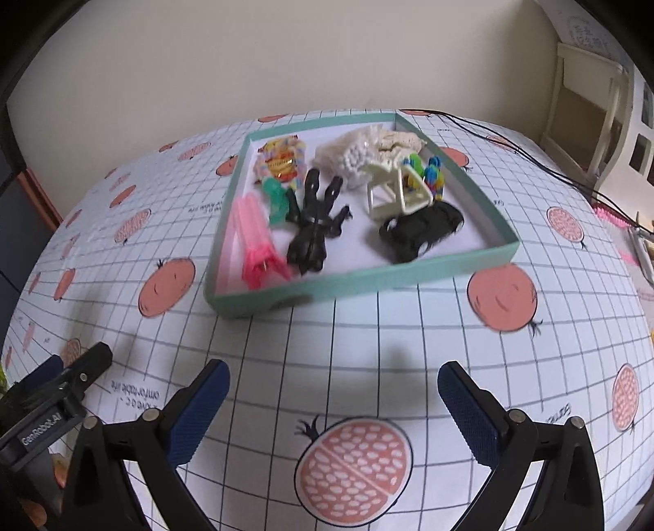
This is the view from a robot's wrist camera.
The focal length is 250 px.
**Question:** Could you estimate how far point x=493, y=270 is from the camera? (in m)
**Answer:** 0.171 metres.

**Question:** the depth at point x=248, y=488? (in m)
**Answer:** 0.105 metres.

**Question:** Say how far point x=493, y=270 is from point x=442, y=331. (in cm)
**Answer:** 7.5 centimetres.

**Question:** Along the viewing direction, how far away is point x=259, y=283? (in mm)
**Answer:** 172 millimetres.

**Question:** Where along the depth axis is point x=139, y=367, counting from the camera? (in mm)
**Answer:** 153 millimetres.

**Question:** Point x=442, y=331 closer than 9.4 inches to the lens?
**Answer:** Yes.

